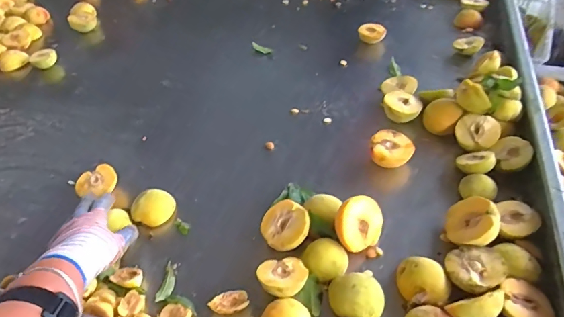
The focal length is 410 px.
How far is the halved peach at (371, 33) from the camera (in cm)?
93.6
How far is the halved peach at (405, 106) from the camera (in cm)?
72.6
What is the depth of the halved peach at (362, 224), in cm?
53.5
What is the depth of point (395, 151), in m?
0.63
